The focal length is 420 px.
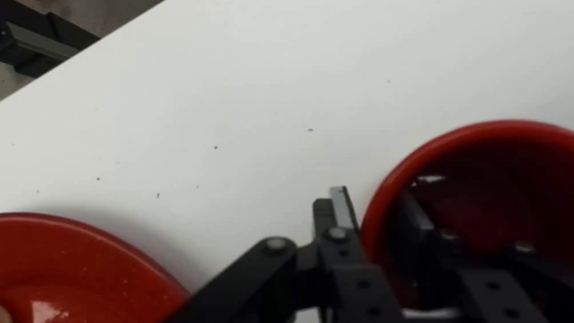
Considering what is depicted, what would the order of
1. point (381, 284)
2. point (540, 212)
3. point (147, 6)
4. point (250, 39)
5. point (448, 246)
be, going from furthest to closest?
1. point (147, 6)
2. point (250, 39)
3. point (540, 212)
4. point (448, 246)
5. point (381, 284)

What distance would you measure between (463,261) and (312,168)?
118 mm

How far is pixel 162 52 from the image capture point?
23.5 centimetres

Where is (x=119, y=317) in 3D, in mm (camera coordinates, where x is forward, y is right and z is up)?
(233, -93, -87)

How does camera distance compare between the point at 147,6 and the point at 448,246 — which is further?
the point at 147,6

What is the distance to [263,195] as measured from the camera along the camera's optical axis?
0.225 m

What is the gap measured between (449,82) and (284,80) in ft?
0.275

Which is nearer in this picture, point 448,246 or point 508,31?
point 448,246

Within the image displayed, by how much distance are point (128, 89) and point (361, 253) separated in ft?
0.581

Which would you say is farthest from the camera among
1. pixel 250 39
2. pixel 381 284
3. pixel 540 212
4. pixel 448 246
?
pixel 250 39

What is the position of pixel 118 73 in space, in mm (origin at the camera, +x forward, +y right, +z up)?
(239, -95, 50)

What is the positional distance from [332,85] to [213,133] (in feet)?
0.226

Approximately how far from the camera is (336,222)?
0.142 m

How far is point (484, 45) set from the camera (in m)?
0.208

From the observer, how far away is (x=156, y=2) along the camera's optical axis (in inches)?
47.02

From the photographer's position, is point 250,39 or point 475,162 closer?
point 475,162

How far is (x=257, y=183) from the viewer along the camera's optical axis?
0.226m

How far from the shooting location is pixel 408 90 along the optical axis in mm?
214

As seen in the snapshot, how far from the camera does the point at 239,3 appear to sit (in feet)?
0.749

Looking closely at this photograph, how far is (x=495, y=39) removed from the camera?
0.681 ft

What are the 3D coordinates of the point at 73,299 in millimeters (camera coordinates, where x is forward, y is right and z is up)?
(238, -121, -78)

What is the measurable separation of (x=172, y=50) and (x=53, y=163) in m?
0.097

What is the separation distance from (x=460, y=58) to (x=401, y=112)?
38 millimetres
